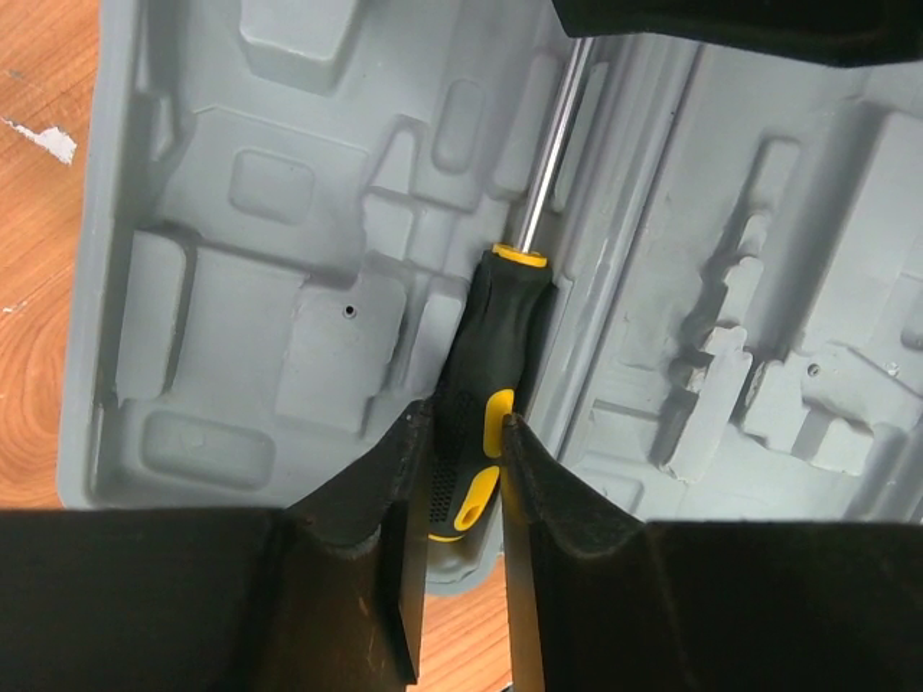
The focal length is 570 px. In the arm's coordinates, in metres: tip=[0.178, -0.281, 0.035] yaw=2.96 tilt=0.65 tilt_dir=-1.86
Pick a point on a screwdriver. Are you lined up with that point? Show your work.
Screwdriver: at (485, 366)
Going straight down, the gripper lands at: (467, 421)
Gap right in the picture ≈ 0.004 m
Gap up in the picture ≈ 0.016 m
Picture right, in the arm's axes = (cos(yaw), sin(yaw)) = (cos(2.96), sin(2.96)) = (-0.984, 0.181)
Picture up, in the arm's axes = (-sin(yaw), cos(yaw)) = (-0.181, -0.984)
Move = gap right × picture right + gap up × picture up = 0.004 × (-0.984, 0.181) + 0.016 × (-0.181, -0.984) = (-0.007, -0.015) m
New position = tip + move = (0.178, -0.281) + (-0.007, -0.015) = (0.171, -0.296) m
Length of the move = √((-0.007)² + (-0.015)²) = 0.017 m
Lined up (within 0.02 m)? 0.017 < 0.02, so yes
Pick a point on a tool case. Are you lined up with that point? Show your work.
Tool case: at (309, 166)
Going straight down, the gripper lands at: (467, 421)
Gap right in the picture ≈ -0.041 m
Gap up in the picture ≈ 0.065 m
Picture right, in the arm's axes = (cos(yaw), sin(yaw)) = (cos(2.96), sin(2.96)) = (-0.984, 0.181)
Picture up, in the arm's axes = (-sin(yaw), cos(yaw)) = (-0.181, -0.984)
Move = gap right × picture right + gap up × picture up = -0.041 × (-0.984, 0.181) + 0.065 × (-0.181, -0.984) = (0.029, -0.071) m
New position = tip + move = (0.178, -0.281) + (0.029, -0.071) = (0.207, -0.352) m
Length of the move = √(0.029² + (-0.071)²) = 0.077 m
Lined up (within 0.02 m)? 0.077 ≥ 0.02, so no
